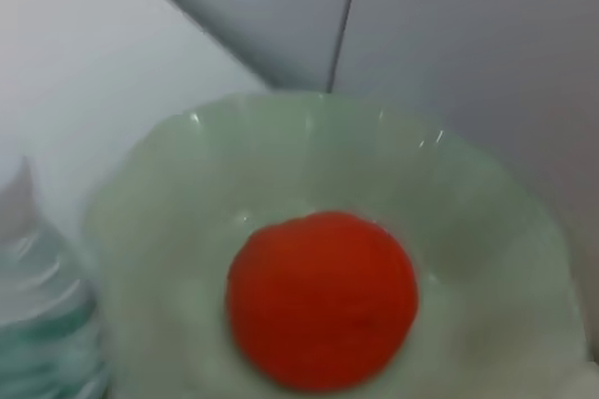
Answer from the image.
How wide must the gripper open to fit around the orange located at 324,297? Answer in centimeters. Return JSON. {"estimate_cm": 8.0}
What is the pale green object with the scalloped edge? It is a shallow dish, such as a plate or bowl.
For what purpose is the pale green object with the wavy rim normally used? It is normally used for holding or serving food.
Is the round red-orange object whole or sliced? Whole
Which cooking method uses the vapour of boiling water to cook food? Steaming
